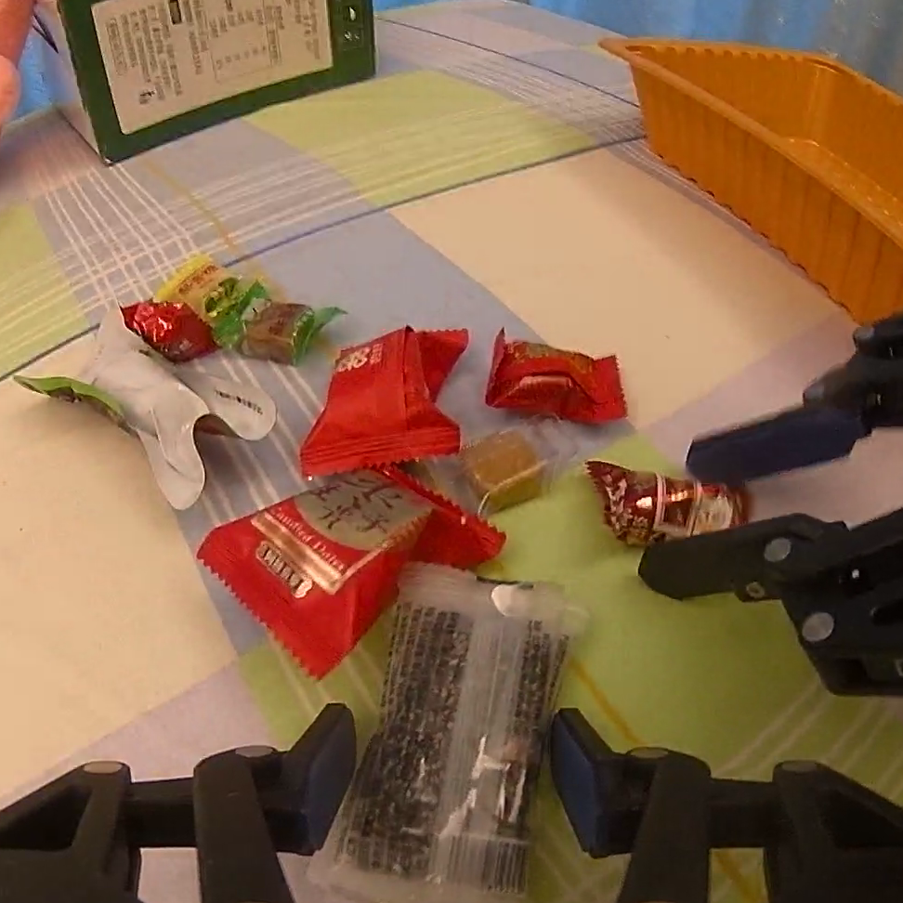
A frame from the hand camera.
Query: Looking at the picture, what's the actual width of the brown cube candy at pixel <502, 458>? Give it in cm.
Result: 2.4 cm
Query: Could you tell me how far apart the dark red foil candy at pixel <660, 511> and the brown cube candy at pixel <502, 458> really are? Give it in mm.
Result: 50 mm
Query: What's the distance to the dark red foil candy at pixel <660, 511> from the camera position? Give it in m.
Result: 0.192 m
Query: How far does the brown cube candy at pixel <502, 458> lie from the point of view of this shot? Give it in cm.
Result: 20.7 cm
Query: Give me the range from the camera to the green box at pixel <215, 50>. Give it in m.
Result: 0.331 m
